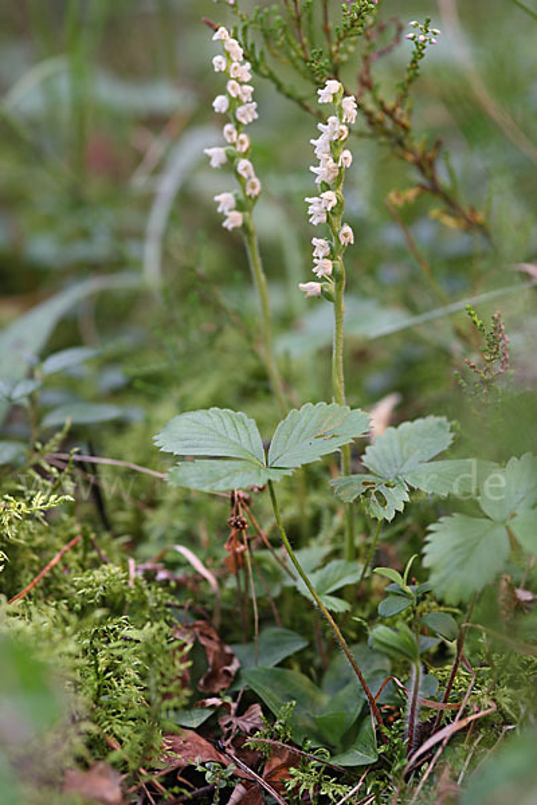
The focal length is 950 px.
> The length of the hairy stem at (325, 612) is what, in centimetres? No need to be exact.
8 cm
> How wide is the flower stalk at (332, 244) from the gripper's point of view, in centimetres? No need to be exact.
1 cm
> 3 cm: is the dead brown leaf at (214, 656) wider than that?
No
